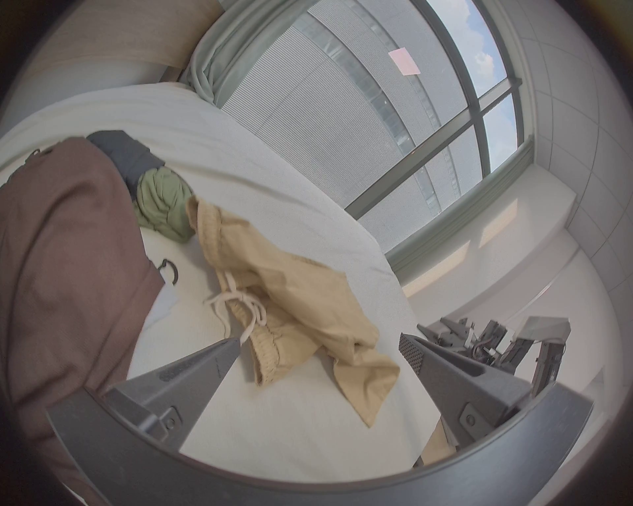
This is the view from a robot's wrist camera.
**In the actual world, pixel (358, 192) is how far from pixel (319, 384) (centimeters)? Leave out the unit.**
147.0

**What is the depth value of pixel (425, 136) (centimeters)? Leave out the unit.**
113.4

**From the camera, how far is pixel (438, 142) (centimeters)? Leave out the unit.**
108.1

**If you measured straight from pixel (438, 142) to pixel (388, 352) with a ruler, what would you get (centimeters)? Leave out the unit.**
159.7

**Estimate the distance from the camera to pixel (261, 251). Answer in centimeters. Leave out the unit.**
19.7

**Which is further off, pixel (319, 384) or pixel (388, 352)?**
pixel (388, 352)

